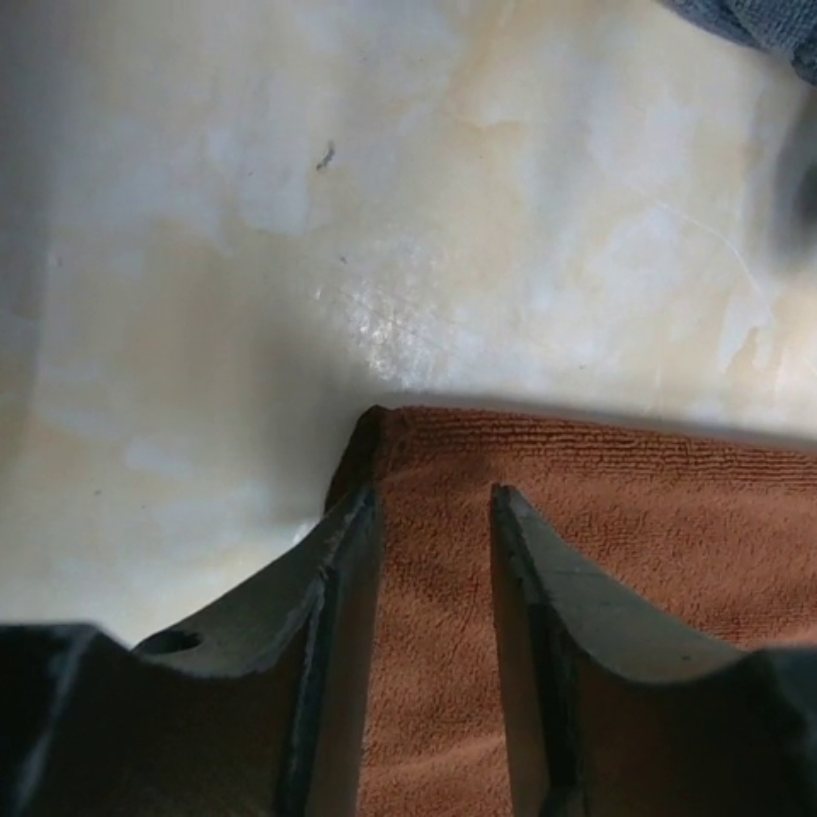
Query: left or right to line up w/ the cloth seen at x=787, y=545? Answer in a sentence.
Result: In this image, the cloth seen at x=787, y=545 sits on the gripper's right.
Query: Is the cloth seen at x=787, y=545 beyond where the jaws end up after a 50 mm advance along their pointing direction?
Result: No.
